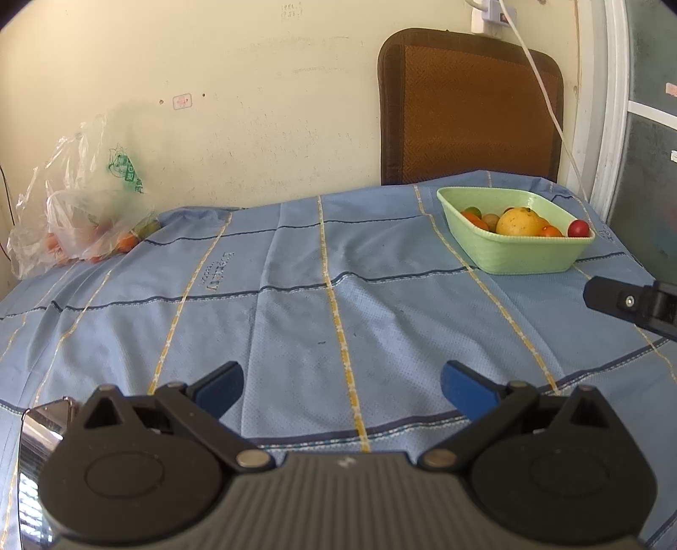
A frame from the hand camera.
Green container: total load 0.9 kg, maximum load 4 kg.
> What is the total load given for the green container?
0.9 kg
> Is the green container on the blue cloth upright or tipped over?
Upright
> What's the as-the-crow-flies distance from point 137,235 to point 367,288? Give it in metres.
0.396m
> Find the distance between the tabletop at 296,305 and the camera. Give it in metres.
0.285m
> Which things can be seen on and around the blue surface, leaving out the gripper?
There is a green container of fruit, a clear plastic bag with produce, a blue cloth with yellow stripes, a brown panel against the wall and a white cord.
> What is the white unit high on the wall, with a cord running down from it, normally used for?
Supplying electrical power
